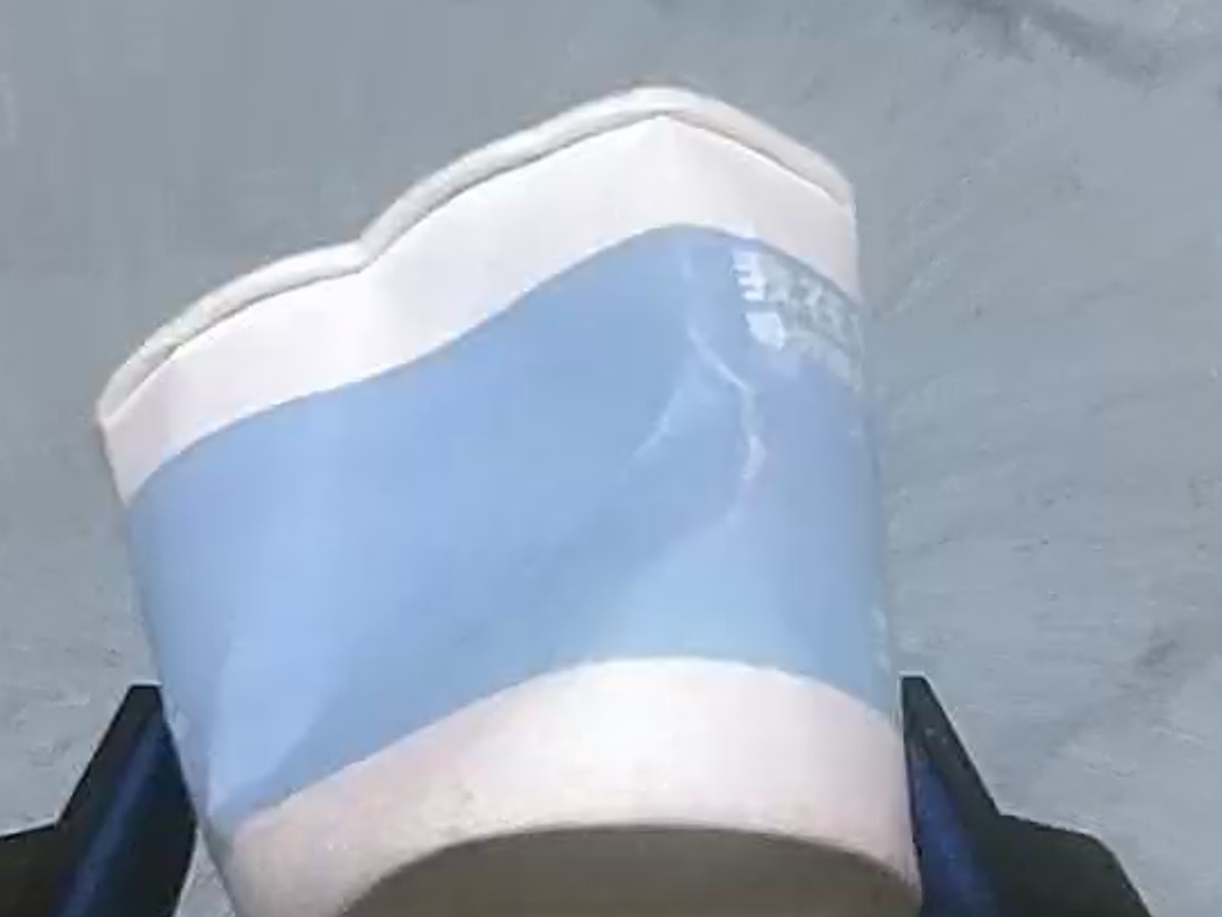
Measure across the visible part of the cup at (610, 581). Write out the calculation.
True size: about 5.8 cm
Edges: (160, 681), (881, 521)
Size in the image = sqrt((881 - 160)^2 + (681 - 521)^2) = 739 px
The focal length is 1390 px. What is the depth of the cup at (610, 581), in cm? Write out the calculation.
Depth = focal length * true size / size in the image = 1390 * 5.8 / 739 = 10.9 cm
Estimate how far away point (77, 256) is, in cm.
31.3
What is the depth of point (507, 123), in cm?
30.6
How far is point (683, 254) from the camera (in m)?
0.113
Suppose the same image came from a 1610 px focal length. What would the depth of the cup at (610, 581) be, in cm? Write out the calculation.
Depth = focal length * true size / size in the image = 1610 * 5.8 / 739 = 12.6 cm
